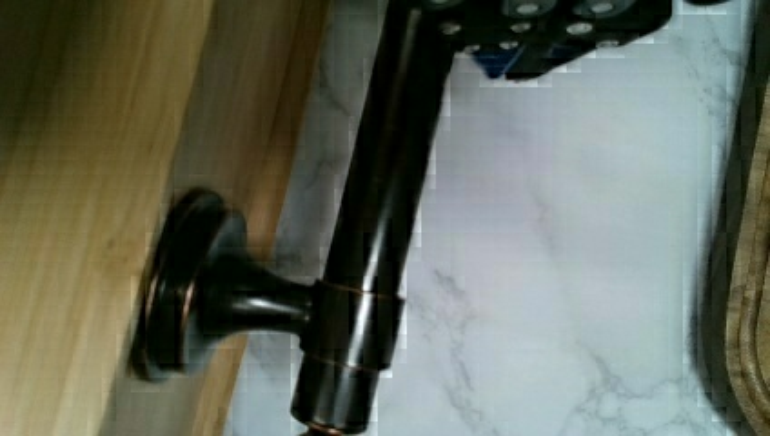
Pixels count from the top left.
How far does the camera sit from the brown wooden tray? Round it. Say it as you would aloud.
twenty-two centimetres

